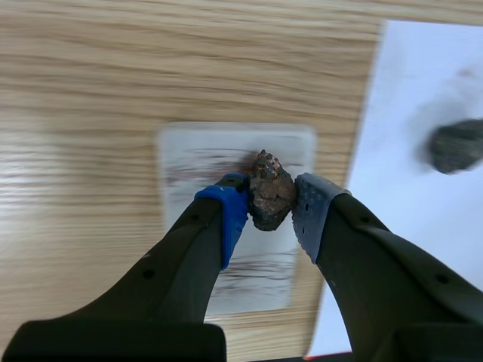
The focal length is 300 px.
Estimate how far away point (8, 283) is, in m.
0.14
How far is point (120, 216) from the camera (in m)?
0.13
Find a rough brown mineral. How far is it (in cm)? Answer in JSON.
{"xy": [269, 191], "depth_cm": 13.7}
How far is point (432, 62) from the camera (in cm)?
11.8
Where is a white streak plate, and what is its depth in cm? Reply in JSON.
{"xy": [198, 154], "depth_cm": 11.6}
